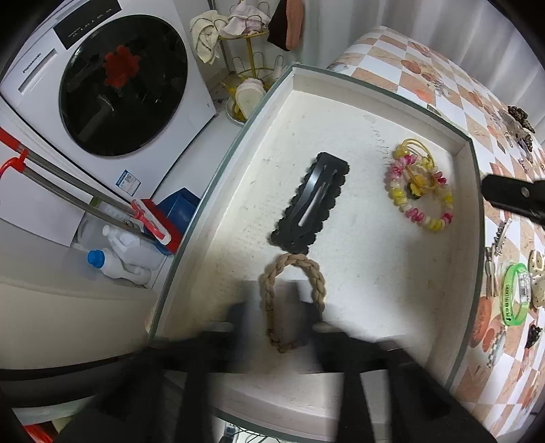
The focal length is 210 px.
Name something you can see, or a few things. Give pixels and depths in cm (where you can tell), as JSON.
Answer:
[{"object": "black scalloped hair clip", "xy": [310, 201], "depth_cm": 15.1}, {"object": "tan braided bracelet", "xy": [289, 300]}, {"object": "white tray", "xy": [374, 272], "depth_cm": 13.9}, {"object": "washing machine", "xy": [112, 85]}]

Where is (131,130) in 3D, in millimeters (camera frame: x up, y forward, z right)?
(350, 531, -487)

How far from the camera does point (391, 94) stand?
0.15m

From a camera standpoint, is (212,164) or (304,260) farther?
(212,164)

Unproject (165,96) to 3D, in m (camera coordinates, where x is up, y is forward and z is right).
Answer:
(0.501, 0.575, -0.401)

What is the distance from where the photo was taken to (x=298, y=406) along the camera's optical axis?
4.61 inches

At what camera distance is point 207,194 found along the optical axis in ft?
0.43

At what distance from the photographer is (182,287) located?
13.1cm

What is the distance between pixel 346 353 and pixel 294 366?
7.6cm

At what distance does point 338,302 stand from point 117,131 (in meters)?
0.76

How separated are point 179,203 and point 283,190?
750mm

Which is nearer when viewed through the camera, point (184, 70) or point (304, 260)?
point (304, 260)

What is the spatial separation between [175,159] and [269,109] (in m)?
0.83

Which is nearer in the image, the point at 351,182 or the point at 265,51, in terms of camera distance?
the point at 351,182

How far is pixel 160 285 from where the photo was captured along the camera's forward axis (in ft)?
2.40

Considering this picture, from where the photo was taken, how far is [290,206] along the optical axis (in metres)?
0.15

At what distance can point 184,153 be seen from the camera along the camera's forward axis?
34.73 inches

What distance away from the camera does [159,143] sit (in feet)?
2.26
